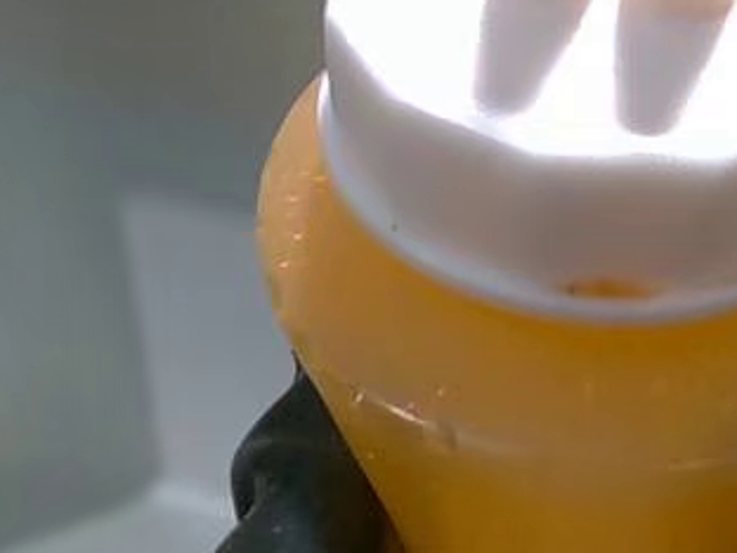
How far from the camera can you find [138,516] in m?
0.285

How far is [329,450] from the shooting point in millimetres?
69

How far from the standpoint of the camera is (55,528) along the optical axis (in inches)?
11.14

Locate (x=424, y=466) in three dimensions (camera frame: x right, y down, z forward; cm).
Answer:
(0.4, 1.2, 6.1)

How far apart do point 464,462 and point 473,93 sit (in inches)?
0.87

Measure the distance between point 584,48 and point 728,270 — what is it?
0.016 meters

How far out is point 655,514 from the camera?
0.059 metres

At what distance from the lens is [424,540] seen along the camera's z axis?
68mm

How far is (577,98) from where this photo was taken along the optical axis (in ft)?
0.182

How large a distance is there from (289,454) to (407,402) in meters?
0.014

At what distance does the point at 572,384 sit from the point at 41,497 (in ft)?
0.857

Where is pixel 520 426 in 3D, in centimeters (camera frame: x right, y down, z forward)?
(0.9, 0.9, 5.7)

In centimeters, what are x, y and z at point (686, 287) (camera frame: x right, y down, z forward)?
(1.9, 0.1, 5.6)

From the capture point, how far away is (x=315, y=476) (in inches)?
2.64

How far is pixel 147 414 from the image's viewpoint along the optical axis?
27.6 cm

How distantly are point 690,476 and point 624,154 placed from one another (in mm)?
20

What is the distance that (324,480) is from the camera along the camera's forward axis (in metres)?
0.067
